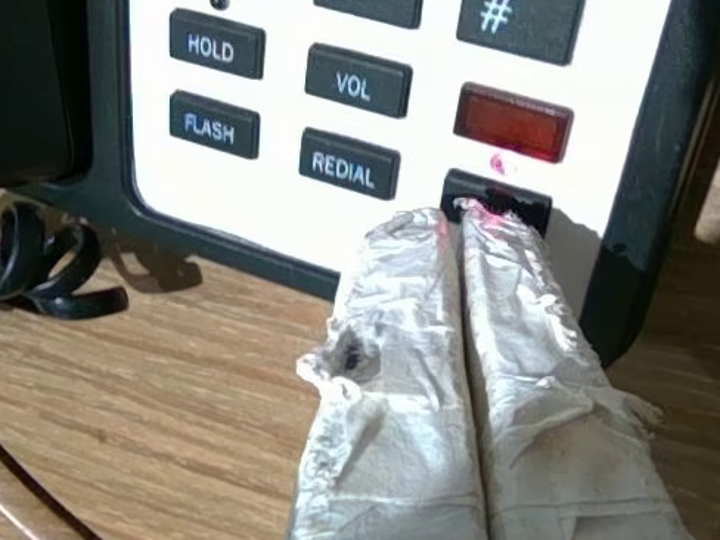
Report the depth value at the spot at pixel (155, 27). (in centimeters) 13 cm
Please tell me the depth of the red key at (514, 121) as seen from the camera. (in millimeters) 114 mm
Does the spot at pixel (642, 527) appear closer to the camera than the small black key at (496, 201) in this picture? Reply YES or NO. YES
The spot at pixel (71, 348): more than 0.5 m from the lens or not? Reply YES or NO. NO
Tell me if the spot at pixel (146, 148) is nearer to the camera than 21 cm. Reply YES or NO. YES
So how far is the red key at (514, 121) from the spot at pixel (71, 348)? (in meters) 0.13 m
